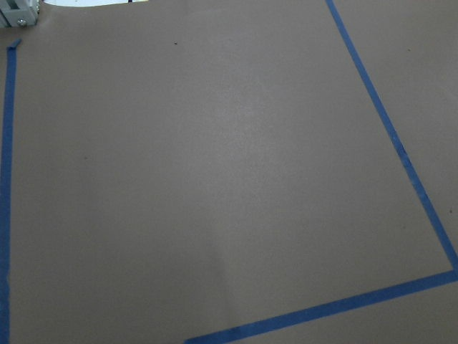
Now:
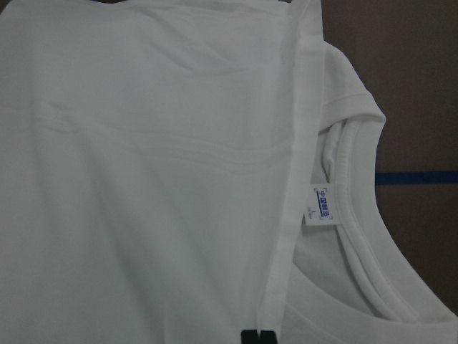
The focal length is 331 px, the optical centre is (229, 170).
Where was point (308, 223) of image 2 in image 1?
out of view
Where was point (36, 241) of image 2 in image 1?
out of view
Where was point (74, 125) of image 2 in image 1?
out of view
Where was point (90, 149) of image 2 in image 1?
out of view
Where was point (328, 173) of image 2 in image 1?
out of view
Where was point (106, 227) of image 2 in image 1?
out of view
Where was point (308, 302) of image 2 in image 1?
out of view
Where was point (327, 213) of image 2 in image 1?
out of view
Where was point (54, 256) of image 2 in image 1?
out of view
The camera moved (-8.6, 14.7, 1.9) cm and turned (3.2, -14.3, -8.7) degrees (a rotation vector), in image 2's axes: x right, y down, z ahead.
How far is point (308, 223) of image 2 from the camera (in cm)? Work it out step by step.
In image 1: out of view, so can't triangulate
Estimated depth ≈ 22.2 cm
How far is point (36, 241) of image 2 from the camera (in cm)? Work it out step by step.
In image 1: out of view, so can't triangulate
Estimated depth ≈ 23.0 cm
